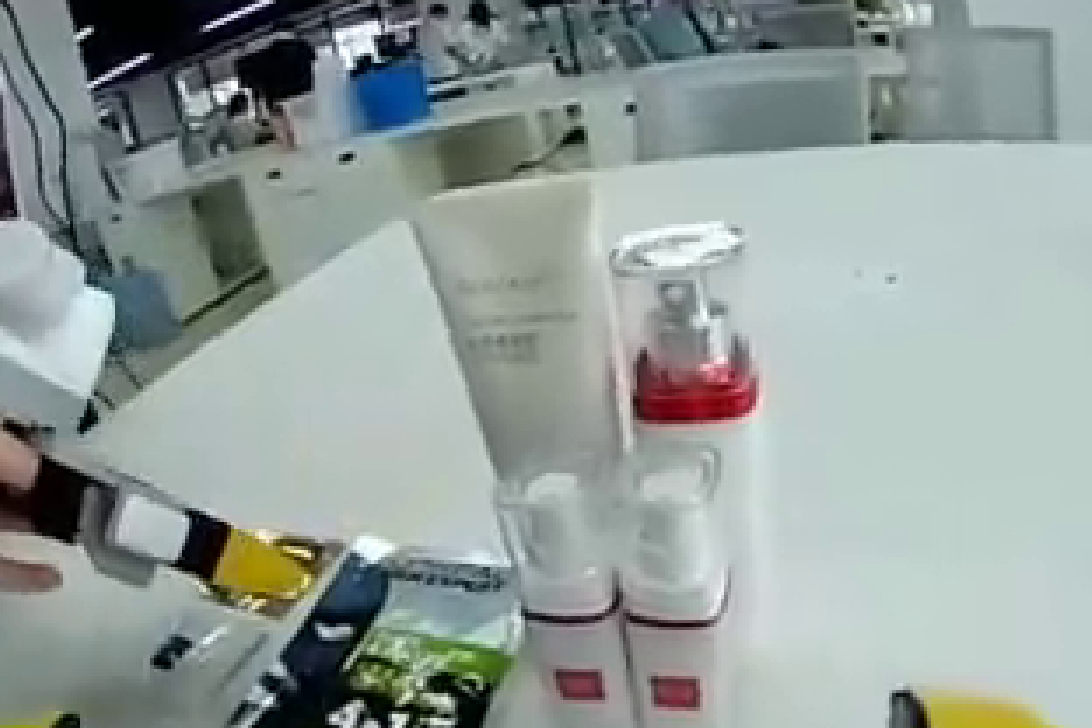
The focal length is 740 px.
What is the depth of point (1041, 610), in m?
0.223
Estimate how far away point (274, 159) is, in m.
2.904
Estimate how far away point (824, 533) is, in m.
0.308
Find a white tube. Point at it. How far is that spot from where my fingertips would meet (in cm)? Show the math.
Where the fingertips would meet: at (545, 685), depth ≈ 12.8 cm
White tube: at (509, 250), depth ≈ 21.2 cm
Ahead = object depth - fingertip depth = 21.2 - 12.8 = 8.4 cm
Right of the fingertips ≈ -0.4 cm
Down from the fingertips ≈ -9.5 cm
Total distance = √(ahead² + right² + down²) = √(8.4² + (-0.4)² + (-9.5)²) = 12.7 cm
